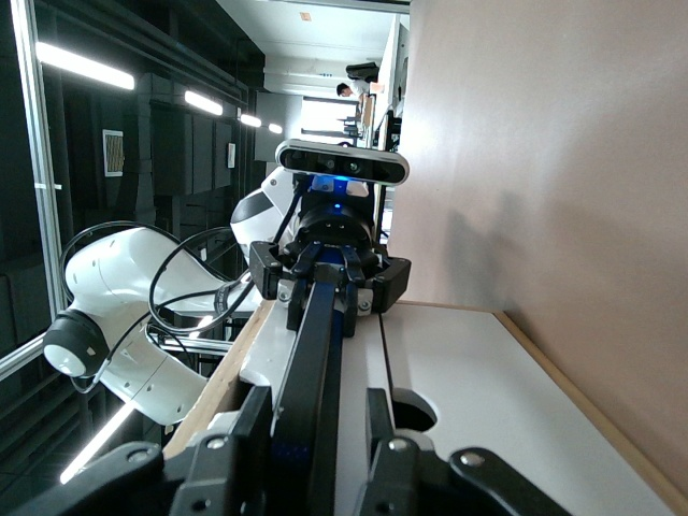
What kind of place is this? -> an indoor workspace or lab
How far off is the point at (405,216) from whoever took this picture? No need to be exact. Say it as you would aloud. -> one hundred one centimetres
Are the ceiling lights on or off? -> on
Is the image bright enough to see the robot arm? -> Yes, the white robot arm is clearly visible despite the dark background behind it.
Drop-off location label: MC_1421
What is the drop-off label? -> The drop-off label is MC_1421.
